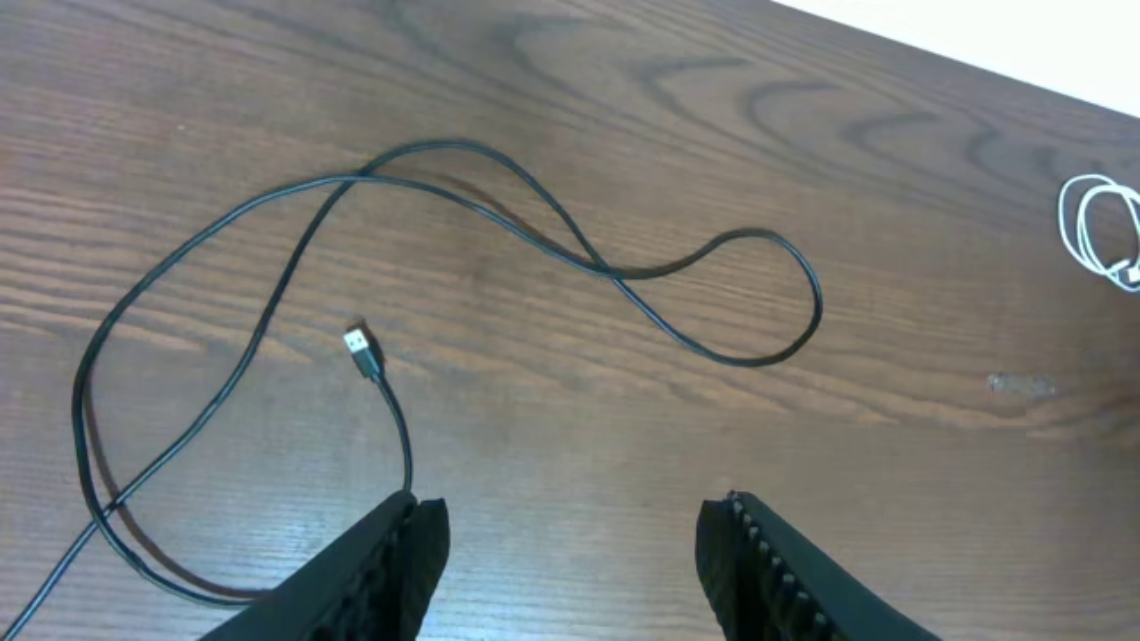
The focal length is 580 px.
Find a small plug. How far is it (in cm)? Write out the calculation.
Position in the image: (362, 344)
Edges: (353, 325), (378, 376)
Size in pixels = √((378 − 353)² + (376 − 325)²) = 57 px
True size ≈ 3.5 cm
Depth = focal length × true size / size in pixels = 580 × 3.5 / 57 = 35.6 cm
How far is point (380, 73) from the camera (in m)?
0.39
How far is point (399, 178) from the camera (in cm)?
37.1
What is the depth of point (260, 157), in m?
0.36
